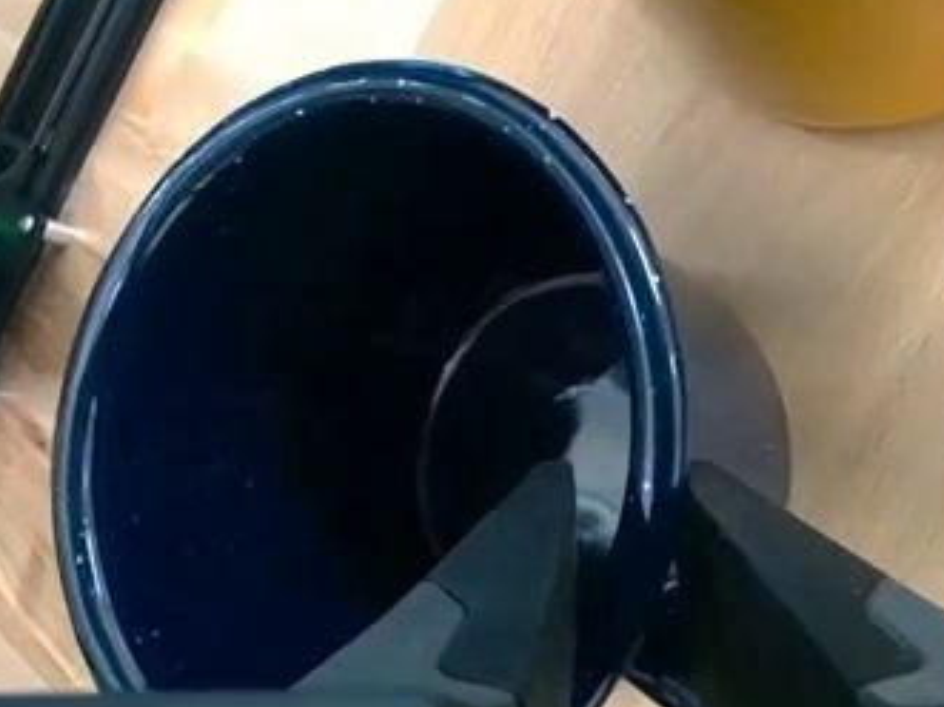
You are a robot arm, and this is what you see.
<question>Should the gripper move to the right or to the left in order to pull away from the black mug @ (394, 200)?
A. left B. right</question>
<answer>B</answer>
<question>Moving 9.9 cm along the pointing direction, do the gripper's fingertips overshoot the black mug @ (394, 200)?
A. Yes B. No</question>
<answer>A</answer>
